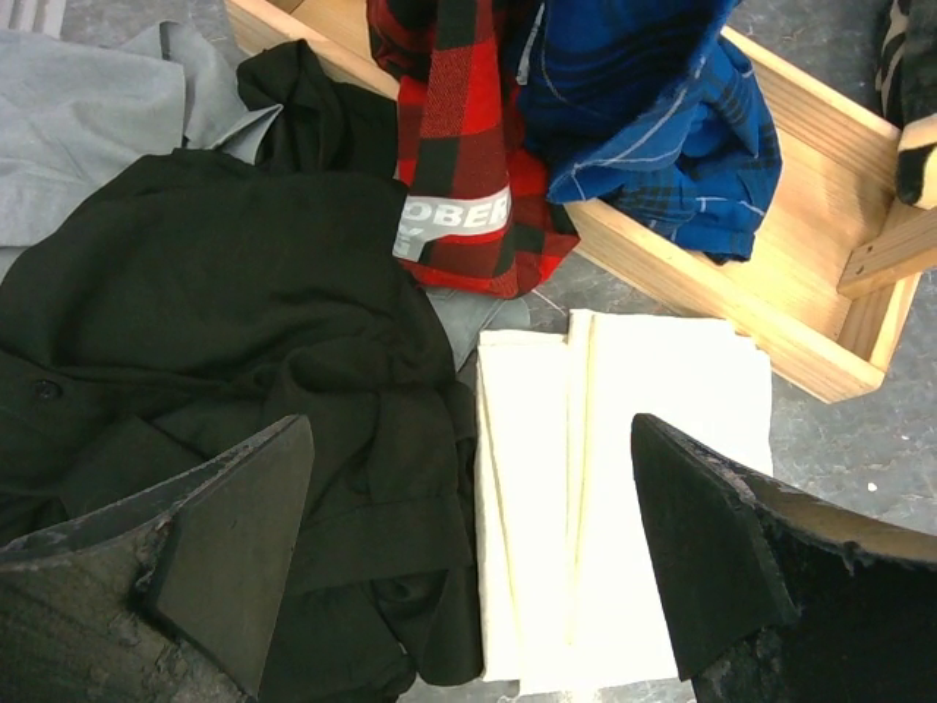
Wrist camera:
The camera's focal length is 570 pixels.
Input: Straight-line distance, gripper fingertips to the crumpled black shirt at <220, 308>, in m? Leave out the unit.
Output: 0.241
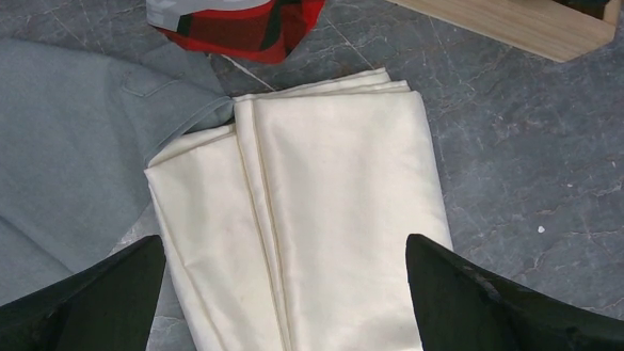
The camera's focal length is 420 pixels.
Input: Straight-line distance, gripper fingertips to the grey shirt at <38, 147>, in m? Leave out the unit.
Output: 0.233
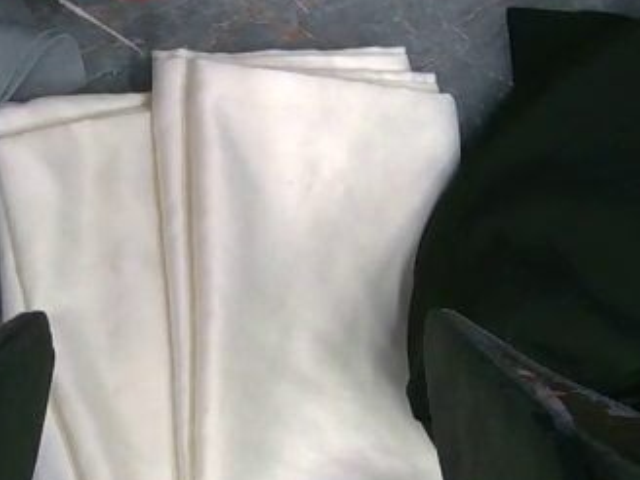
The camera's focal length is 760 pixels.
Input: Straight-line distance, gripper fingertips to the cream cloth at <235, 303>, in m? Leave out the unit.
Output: 0.191
